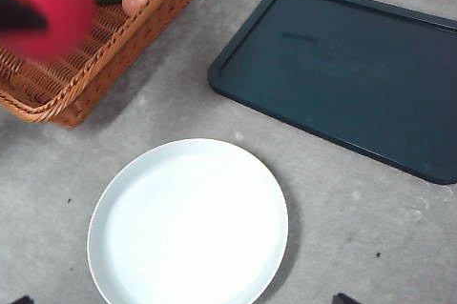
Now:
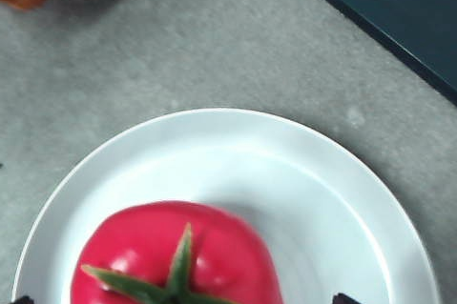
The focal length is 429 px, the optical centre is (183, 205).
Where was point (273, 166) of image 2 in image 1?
[205, 163]
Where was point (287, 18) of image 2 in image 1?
[201, 103]
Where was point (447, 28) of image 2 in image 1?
[270, 91]
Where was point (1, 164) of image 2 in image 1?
[70, 199]
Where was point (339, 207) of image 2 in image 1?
[237, 172]
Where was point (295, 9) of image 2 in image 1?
[203, 99]
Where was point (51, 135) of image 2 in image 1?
[95, 179]
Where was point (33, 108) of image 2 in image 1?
[83, 169]
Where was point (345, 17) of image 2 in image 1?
[226, 98]
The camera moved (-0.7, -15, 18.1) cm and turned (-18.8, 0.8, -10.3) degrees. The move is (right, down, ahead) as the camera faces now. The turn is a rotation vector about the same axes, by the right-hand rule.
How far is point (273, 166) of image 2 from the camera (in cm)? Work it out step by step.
Match in image 1: (205, 163)
Lens distortion: small
Corrected for the turn = (205, 163) rotated by (18.8, -0.8, 10.3) degrees = (222, 16)
Disparity in y = 16 - 166 = -150 px
Pixels from centre = 16 - 205 = -189 px
Depth = (focal length · move down - pixels from centre · move ahead) / disparity = (429 · (-15) - (-189) · 18.1) / (-150) = (-6435 - (-3420.9)) / (-150) = -3014.1 / (-150) = 20.1 cm
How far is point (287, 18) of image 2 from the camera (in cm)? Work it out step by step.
Match in image 1: (201, 103)
Lens distortion: small
Corrected for the turn = (201, 103) rotated by (18.8, -0.8, 10.3) degrees = (232, -58)
Disparity in y = -58 - 18 = -76 px
Pixels from centre = -58 - 205 = -263 px
Depth = (focal length · move down - pixels from centre · move ahead) / disparity = (429 · (-15) - (-263) · 18.1) / (-76) = (-6435 - (-4760.3)) / (-76) = -1674.7 / (-76) = 22.0 cm
